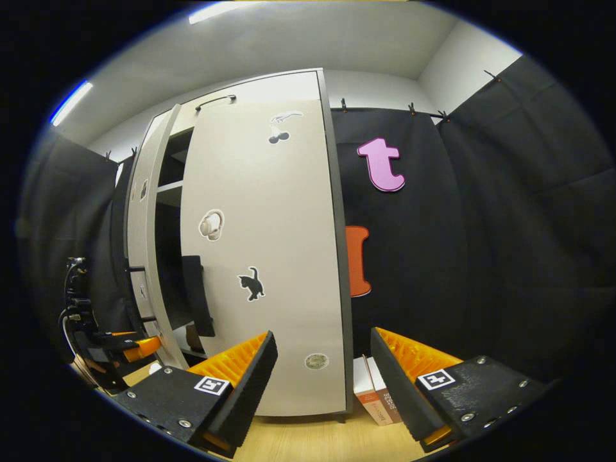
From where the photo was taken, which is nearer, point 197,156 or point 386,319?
point 197,156

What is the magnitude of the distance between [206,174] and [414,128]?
1077 mm

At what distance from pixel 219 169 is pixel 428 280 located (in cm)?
84.7

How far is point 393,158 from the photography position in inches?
33.74

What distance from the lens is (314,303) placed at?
32.8 cm

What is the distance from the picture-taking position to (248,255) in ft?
1.129

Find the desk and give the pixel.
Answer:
(304, 443)

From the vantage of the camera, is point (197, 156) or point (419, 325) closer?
point (197, 156)

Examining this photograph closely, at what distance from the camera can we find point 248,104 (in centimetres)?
39.7

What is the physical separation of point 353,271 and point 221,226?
545mm

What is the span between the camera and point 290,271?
336mm

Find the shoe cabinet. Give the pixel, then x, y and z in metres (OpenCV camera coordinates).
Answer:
[265, 96], at (-0.110, -0.377, 0.396)

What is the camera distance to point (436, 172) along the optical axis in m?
0.801

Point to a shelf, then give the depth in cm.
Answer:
(170,187), 44.3 cm

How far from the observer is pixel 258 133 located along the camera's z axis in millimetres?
373

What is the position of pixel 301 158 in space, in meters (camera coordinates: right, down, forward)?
(-0.013, -0.151, 0.358)

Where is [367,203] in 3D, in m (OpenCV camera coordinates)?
(0.248, -0.133, 0.818)

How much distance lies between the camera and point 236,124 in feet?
1.263

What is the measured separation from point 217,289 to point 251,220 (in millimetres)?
158

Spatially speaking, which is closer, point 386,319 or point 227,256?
point 227,256
